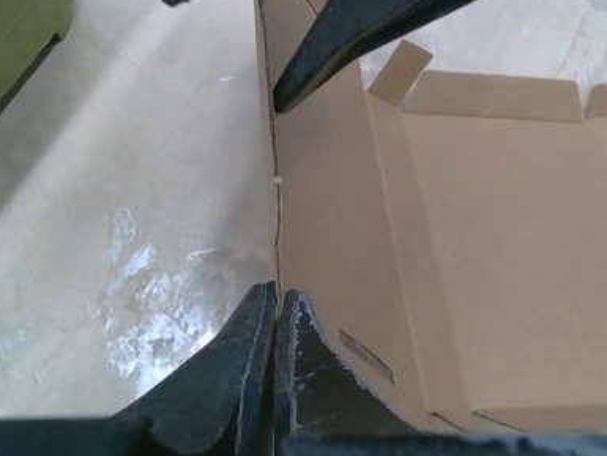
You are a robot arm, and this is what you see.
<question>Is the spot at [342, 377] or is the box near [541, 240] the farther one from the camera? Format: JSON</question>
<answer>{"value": "box near [541, 240]"}</answer>
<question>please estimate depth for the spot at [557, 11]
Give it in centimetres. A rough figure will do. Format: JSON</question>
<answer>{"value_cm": 44}</answer>
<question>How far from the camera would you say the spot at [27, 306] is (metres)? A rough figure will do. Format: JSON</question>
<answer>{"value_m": 0.32}</answer>
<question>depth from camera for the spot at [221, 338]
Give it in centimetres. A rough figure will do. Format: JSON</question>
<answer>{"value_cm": 11}</answer>
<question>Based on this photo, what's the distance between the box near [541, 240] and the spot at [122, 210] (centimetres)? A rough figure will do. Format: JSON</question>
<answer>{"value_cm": 24}</answer>
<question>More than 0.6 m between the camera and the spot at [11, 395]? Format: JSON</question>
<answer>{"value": false}</answer>
